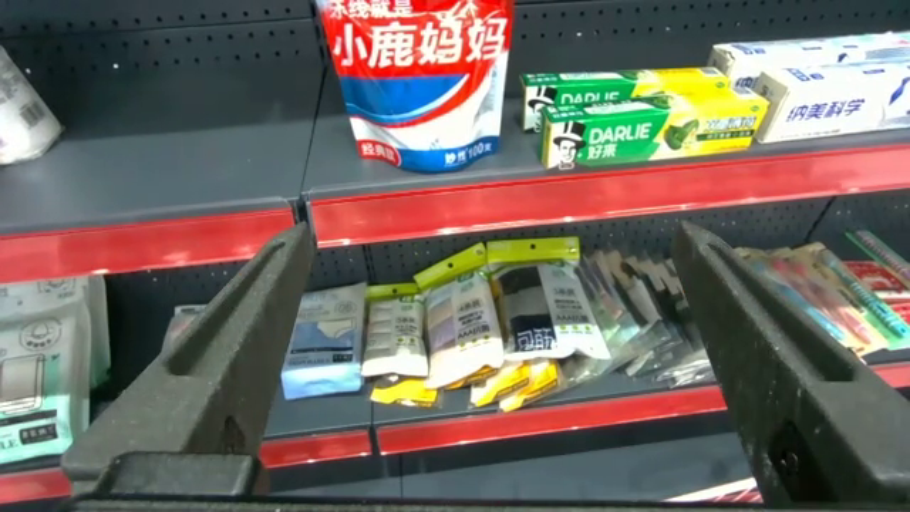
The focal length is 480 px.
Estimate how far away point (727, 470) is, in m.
1.05
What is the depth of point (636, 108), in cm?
38.5
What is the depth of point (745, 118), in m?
0.41
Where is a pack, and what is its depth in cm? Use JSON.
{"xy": [418, 49], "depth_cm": 35.2}
